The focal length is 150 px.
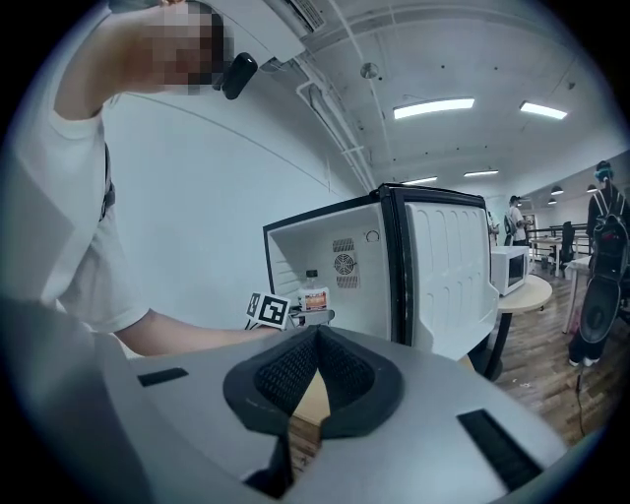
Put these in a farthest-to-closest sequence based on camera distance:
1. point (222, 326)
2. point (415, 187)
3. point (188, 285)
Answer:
point (222, 326)
point (188, 285)
point (415, 187)

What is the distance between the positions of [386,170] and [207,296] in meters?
5.46

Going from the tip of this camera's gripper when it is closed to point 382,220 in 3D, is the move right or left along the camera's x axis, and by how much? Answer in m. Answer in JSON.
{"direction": "right", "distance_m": 0.151}

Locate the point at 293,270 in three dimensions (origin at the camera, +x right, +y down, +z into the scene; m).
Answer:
(-0.091, 0.078, 0.590)

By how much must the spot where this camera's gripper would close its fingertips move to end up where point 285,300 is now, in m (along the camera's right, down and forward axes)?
(-0.059, 0.055, 0.202)

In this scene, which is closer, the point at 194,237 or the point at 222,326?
the point at 194,237

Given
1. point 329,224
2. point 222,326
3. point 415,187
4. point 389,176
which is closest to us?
point 415,187

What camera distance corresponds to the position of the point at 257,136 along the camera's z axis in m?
1.11

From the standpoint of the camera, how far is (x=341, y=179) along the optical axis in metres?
2.98

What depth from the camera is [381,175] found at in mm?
4386

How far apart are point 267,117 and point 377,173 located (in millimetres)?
4261

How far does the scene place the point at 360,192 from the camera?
424.6 centimetres

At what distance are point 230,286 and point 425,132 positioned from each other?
475.7 cm

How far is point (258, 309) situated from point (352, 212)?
0.993 ft

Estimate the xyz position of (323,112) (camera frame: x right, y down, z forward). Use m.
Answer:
(0.085, -1.684, 1.427)

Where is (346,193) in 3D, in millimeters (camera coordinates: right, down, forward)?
(671, -1300, 3214)

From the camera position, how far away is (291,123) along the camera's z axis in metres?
1.58

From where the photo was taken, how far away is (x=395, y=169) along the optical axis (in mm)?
4188

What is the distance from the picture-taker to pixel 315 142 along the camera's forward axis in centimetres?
211.9

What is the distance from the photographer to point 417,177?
3943 mm

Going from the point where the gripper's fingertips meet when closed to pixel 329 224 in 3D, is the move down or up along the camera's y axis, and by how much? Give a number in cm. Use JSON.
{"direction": "up", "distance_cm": 13.7}

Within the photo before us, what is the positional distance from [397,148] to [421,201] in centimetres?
452.7

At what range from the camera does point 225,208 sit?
87.7cm

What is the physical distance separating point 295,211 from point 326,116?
130.6 cm

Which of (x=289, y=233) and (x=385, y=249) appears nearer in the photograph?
(x=385, y=249)

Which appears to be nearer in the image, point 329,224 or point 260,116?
point 329,224

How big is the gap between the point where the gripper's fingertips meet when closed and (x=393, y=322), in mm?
254
